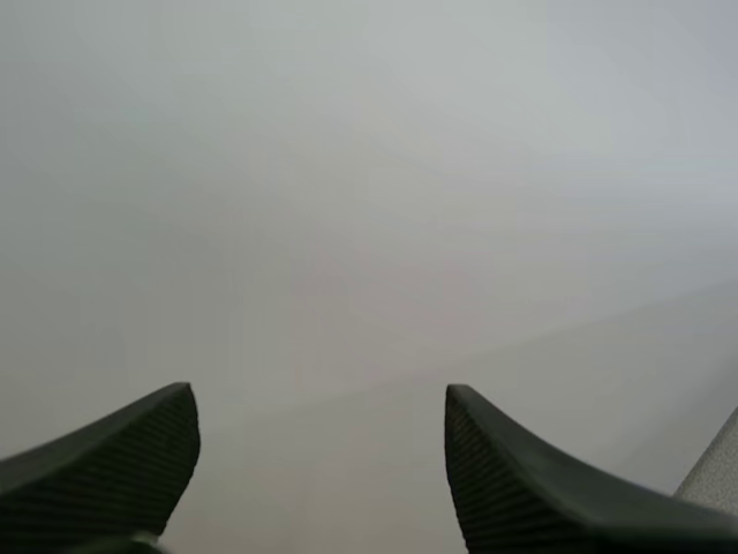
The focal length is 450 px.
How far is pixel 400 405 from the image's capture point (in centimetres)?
38.0

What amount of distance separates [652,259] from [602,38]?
6.55 inches

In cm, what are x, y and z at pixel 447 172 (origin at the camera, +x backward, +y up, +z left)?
(-32.7, 8.0, -5.6)

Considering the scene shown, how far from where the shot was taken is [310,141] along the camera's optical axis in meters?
0.321

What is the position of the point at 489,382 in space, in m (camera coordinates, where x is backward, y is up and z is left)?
(-0.375, -0.085, -0.099)

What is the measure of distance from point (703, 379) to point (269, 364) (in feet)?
1.206

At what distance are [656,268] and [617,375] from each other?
95 millimetres

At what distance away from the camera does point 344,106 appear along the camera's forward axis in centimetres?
31.5

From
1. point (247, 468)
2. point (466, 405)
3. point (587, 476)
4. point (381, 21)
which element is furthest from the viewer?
point (247, 468)

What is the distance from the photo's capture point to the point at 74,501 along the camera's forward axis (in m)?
0.072

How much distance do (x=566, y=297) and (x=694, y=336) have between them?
11.7cm

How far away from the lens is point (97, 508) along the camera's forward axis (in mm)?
78

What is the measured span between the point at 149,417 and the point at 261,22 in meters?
0.297

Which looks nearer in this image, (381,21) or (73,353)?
(381,21)

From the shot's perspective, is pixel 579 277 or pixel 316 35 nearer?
pixel 316 35

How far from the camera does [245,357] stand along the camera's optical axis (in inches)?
14.36

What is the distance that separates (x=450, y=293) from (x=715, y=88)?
236mm

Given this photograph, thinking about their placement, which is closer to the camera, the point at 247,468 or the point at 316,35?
the point at 316,35

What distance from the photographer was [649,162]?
32.6 centimetres

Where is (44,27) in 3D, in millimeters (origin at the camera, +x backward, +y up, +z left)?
(-303, 174, 223)

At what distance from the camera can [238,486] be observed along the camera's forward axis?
0.405m

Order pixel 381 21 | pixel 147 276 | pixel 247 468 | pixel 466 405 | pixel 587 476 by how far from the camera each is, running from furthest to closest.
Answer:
pixel 247 468 > pixel 147 276 > pixel 381 21 > pixel 466 405 > pixel 587 476

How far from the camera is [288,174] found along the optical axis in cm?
32.6
